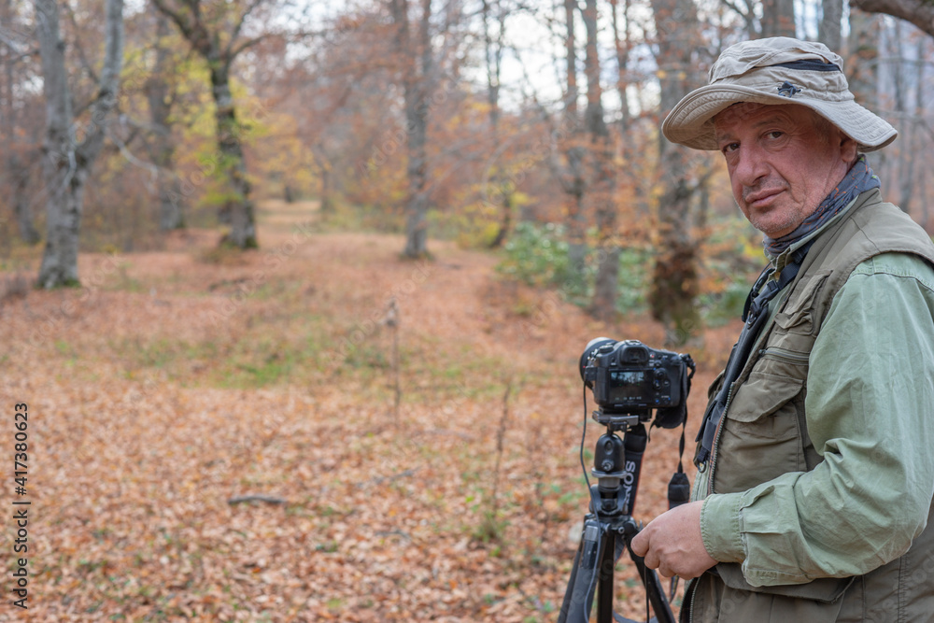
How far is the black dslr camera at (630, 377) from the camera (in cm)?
182.0
